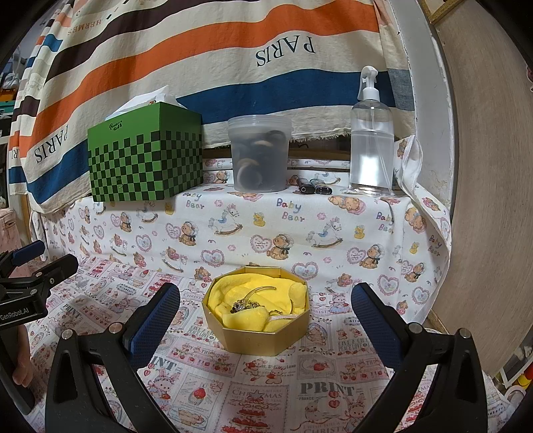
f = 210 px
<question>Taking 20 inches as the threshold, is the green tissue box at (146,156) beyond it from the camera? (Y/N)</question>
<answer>N</answer>
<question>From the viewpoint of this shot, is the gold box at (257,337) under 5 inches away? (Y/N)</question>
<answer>N</answer>
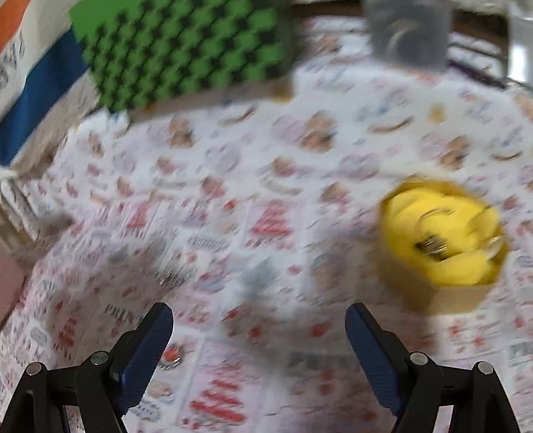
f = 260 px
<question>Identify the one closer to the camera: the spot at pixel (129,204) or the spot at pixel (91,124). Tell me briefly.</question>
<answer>The spot at pixel (91,124) is closer to the camera.</answer>
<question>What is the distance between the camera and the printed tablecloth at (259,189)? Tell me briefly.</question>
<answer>I'd say 10.7 inches.</answer>
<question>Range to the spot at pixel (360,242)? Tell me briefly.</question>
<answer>The camera is 8.7 inches from the spot at pixel (360,242).</answer>
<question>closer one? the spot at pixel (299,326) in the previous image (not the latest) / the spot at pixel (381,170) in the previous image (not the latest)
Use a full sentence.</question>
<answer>It looks like the spot at pixel (299,326) in the previous image (not the latest) is nearer.</answer>
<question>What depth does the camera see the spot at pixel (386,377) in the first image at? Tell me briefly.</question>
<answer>5.2 inches, roughly.</answer>
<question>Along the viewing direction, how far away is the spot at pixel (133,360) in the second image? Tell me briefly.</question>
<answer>Close to 2.6 inches.</answer>
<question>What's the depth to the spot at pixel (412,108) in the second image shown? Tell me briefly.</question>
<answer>6.8 inches, roughly.</answer>
